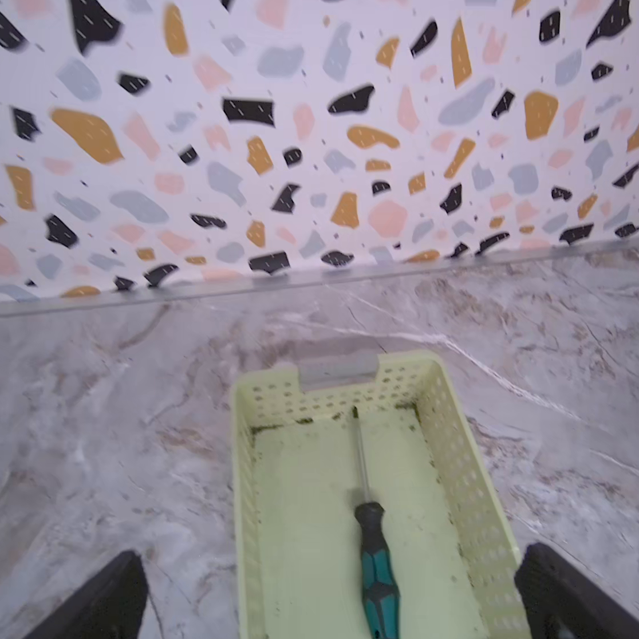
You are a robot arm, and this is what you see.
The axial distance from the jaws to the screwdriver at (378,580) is 14 cm.
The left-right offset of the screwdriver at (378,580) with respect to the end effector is 4 cm right.
